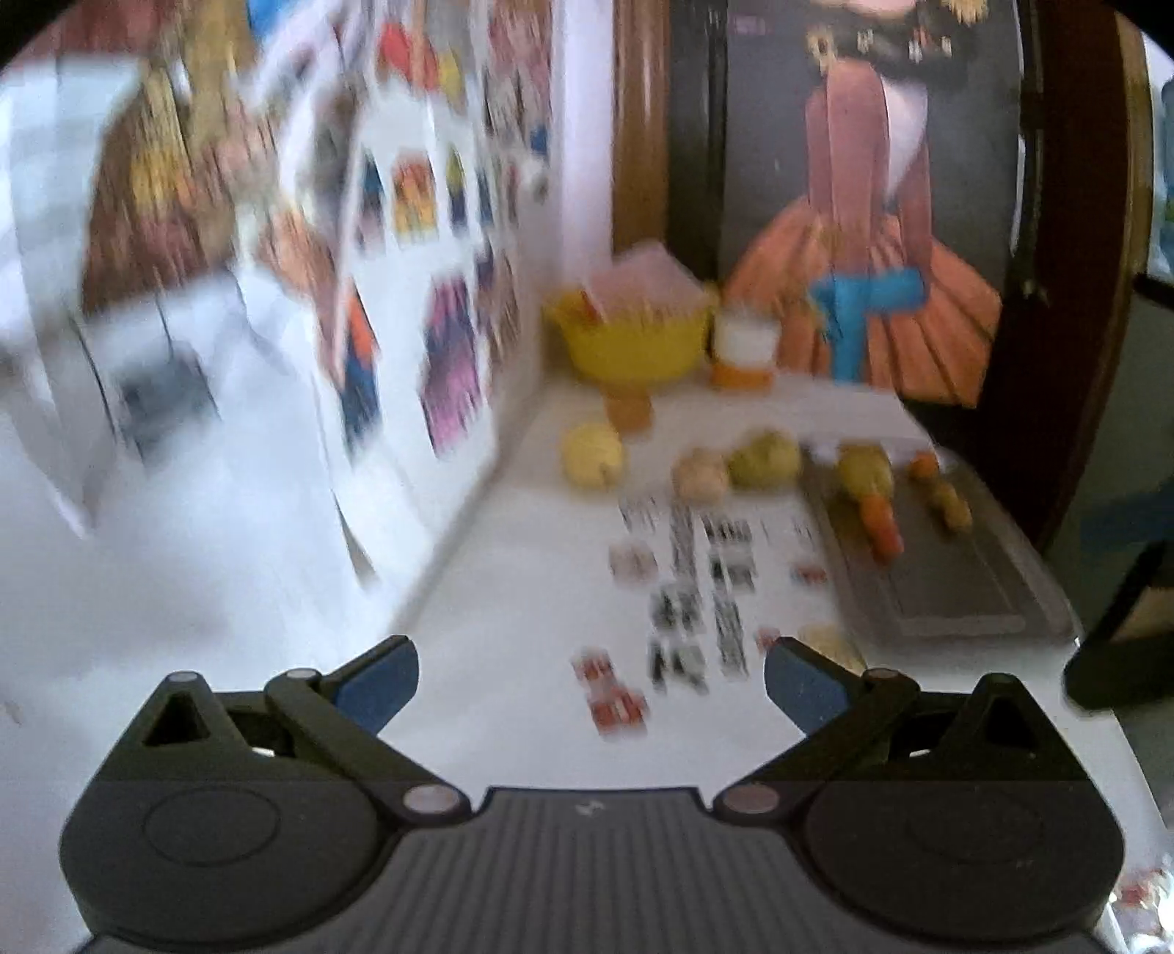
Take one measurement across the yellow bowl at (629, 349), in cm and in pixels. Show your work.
Physical size ≈ 16.6 cm
Opposite edges: (564, 336), (706, 340)
Size in the image = sqrt((706 - 564)^2 + (340 - 336)^2) = 142 px
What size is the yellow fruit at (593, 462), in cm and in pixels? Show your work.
Physical size ≈ 5.3 cm
Opposite edges: (593, 423), (593, 489)
Size in the image = 489 - 423 = 66 px
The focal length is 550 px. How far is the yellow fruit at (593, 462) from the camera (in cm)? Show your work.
Depth = focal length * physical size / size in the image = 550 * 5.3 / 66 = 44.2 cm
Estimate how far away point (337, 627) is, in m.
0.245
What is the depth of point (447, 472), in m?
0.348
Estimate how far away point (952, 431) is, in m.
0.965
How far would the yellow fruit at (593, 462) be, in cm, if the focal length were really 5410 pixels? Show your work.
Depth = focal length * physical size / size in the image = 5410 * 5.3 / 66 = 434.4 cm
